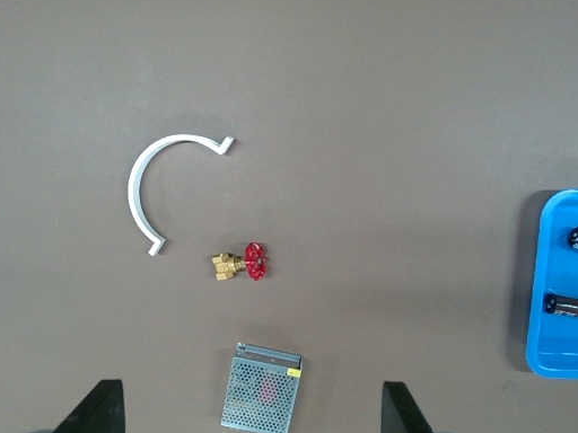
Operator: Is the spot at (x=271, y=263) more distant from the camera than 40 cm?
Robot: Yes
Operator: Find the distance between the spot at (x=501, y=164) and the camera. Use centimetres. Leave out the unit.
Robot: 60.9
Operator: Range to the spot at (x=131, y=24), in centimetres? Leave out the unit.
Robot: 60.3
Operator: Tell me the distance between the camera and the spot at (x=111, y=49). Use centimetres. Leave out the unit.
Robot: 60.7
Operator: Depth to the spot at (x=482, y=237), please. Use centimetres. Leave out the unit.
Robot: 61.9
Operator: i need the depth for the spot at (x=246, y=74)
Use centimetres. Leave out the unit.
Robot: 60.6
